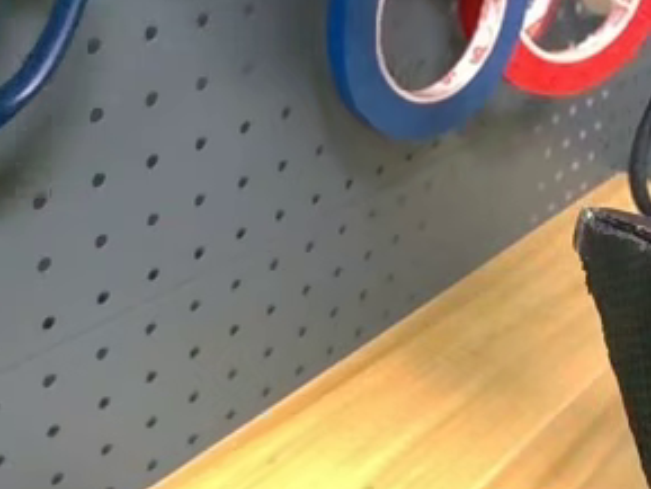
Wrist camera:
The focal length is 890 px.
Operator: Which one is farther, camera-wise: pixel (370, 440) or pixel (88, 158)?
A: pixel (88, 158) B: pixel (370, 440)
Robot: B: pixel (370, 440)
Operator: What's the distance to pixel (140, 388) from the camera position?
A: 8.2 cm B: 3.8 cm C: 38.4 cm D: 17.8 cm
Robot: C: 38.4 cm
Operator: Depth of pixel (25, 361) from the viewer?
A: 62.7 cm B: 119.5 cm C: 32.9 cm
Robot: C: 32.9 cm
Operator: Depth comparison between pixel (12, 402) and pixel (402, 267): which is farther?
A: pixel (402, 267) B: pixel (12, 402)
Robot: A: pixel (402, 267)
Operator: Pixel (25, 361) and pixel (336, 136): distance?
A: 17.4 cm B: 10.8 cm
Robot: A: 17.4 cm
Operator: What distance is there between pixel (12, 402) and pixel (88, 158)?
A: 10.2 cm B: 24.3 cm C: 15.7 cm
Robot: A: 10.2 cm
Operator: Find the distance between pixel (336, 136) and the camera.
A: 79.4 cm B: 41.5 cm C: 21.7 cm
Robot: B: 41.5 cm
